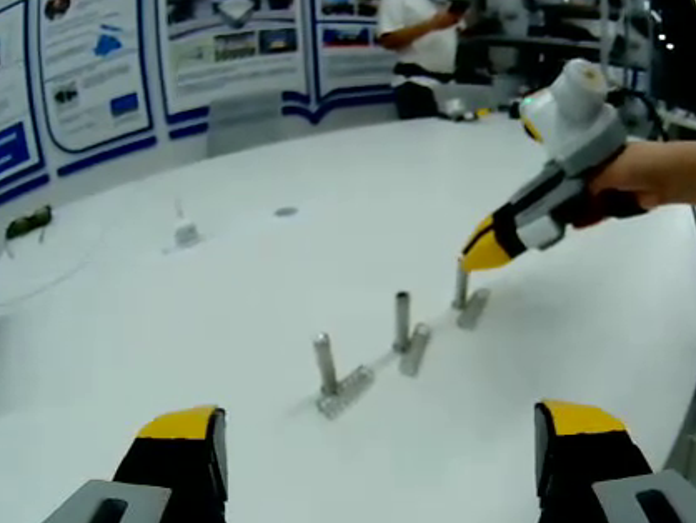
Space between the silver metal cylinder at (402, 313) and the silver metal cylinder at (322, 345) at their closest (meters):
0.063 meters
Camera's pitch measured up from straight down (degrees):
59 degrees
